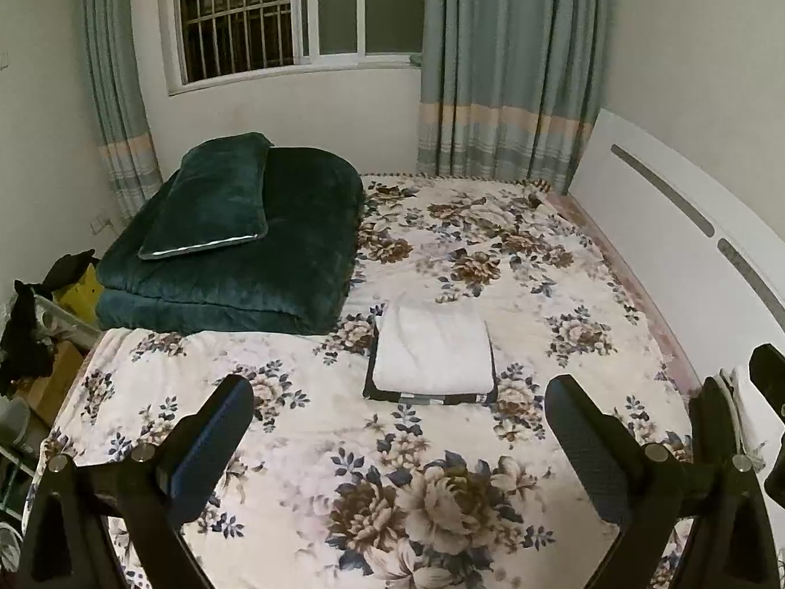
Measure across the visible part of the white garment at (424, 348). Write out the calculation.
Physical span ≈ 24.0 cm
Opposite edges: (377, 347), (491, 350)
Span in the image = √((491 − 377)² + (350 − 347)²) = 114 px
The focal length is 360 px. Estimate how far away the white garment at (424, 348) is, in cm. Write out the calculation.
Depth = focal length × physical span ÷ span in the image = 360 × 24.0 ÷ 114 = 75.8 cm
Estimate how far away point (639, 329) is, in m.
0.862
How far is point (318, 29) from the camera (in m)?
1.447
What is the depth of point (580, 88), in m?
1.345
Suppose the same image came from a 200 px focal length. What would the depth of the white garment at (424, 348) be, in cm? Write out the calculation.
Depth = focal length × physical span ÷ span in the image = 200 × 24.0 ÷ 114 = 42.1 cm
